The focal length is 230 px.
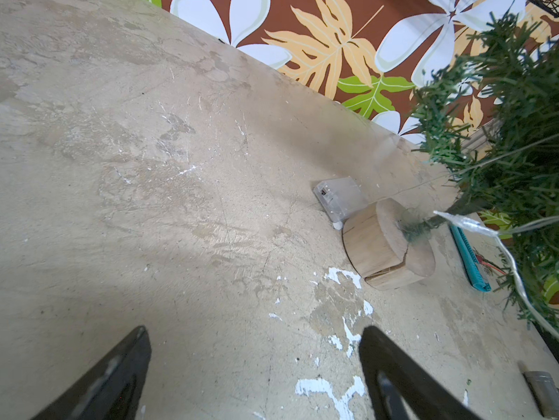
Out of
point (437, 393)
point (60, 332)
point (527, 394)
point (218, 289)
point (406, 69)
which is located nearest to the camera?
point (437, 393)

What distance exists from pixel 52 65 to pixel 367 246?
357mm

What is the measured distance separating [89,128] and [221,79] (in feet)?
0.681

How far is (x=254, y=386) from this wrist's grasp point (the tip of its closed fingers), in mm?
95

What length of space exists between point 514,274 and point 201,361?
0.855 ft

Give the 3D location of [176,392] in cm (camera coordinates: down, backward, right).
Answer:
(10.3, -13.8, -6.3)

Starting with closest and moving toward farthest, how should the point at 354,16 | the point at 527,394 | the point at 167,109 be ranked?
1. the point at 167,109
2. the point at 527,394
3. the point at 354,16

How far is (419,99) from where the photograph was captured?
0.177m

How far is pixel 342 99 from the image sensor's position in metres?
0.570

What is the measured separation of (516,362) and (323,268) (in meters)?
0.349

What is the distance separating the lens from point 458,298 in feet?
1.252

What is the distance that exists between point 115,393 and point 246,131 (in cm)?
28.6

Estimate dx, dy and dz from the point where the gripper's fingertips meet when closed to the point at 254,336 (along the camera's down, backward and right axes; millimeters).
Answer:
(42, -86, -11)

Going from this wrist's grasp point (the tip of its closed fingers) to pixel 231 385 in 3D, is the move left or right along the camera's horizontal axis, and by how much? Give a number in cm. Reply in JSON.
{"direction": "left", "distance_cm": 2.3}

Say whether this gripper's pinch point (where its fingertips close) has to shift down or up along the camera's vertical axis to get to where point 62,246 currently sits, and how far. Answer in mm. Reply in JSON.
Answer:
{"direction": "up", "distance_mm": 27}

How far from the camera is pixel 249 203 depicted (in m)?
0.247

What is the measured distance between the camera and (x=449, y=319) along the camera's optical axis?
34.0 centimetres

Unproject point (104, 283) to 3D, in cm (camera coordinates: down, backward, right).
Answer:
(4.5, -14.2, -11.4)

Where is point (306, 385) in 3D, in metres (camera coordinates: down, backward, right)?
(0.126, -0.186, 0.020)

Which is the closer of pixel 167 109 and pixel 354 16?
pixel 167 109

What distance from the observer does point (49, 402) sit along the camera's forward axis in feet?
0.351

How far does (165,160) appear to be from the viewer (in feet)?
0.708

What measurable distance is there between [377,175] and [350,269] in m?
0.235

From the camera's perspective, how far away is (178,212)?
0.196m

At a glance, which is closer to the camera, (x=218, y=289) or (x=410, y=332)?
(x=218, y=289)

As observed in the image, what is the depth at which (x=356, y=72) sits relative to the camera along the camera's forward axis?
52.6 centimetres

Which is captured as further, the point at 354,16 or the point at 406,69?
the point at 406,69
